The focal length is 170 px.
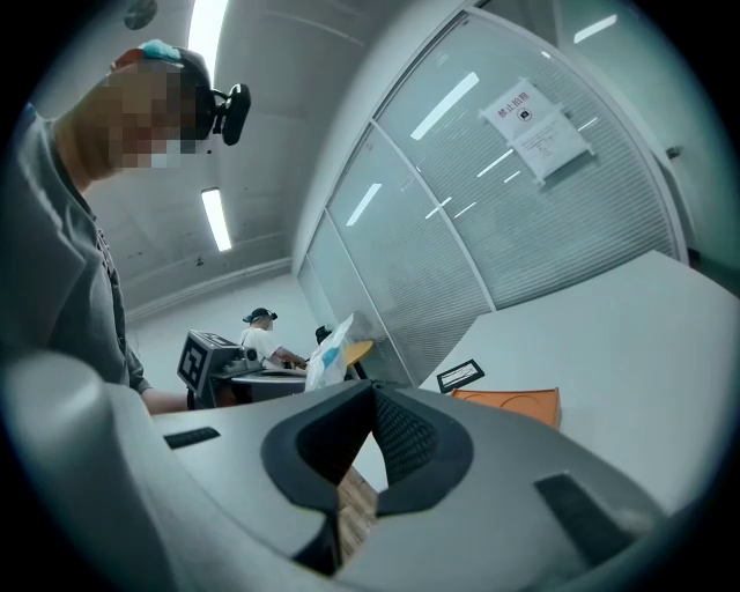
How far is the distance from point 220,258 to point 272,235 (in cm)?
132.6

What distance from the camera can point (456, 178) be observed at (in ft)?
2.740

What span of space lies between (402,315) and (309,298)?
8.022 ft

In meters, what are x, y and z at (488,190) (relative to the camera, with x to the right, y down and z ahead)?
(0.622, -0.544, 0.733)

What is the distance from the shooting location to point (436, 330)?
1339mm

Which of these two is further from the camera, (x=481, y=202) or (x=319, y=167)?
(x=319, y=167)

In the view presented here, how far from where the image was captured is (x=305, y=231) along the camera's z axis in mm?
2496

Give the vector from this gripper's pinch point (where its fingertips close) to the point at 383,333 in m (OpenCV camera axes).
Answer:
(0.150, 0.397, 1.803)

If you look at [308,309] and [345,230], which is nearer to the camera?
[345,230]

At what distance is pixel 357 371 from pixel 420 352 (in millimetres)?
749

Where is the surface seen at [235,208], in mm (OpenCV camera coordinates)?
(-2384, -1496, 2433)

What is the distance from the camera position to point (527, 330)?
0.526 meters

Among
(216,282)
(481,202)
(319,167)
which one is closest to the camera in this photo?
(481,202)

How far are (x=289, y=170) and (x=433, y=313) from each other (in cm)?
295.6

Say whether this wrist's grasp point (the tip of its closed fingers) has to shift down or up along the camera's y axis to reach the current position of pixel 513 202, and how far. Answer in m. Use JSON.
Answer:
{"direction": "up", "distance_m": 0.506}

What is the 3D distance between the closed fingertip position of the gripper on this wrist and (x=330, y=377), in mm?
42

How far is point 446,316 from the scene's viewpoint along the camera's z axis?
122.2cm

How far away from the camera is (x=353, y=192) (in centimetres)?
151.3

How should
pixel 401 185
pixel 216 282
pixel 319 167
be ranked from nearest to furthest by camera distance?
pixel 401 185 → pixel 319 167 → pixel 216 282

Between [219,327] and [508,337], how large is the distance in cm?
430.5

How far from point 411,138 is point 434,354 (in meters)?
1.687

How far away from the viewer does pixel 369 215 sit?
57.81 inches

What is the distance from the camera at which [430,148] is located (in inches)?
33.81

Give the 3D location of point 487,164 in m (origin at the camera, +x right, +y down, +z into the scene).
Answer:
(0.608, -0.670, 0.680)

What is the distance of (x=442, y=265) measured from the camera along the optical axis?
1.120m

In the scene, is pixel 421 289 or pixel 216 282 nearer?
pixel 421 289

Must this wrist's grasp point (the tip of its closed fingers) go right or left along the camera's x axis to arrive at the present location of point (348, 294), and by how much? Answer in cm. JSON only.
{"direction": "left", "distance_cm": 27.0}
